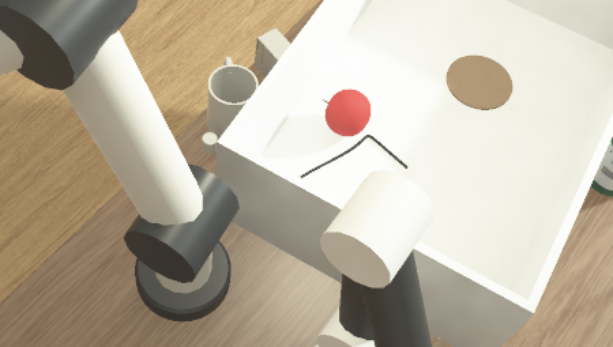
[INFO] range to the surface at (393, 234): 64.3 cm.
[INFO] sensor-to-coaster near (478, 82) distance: 125.6 cm.
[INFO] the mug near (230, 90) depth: 115.5 cm.
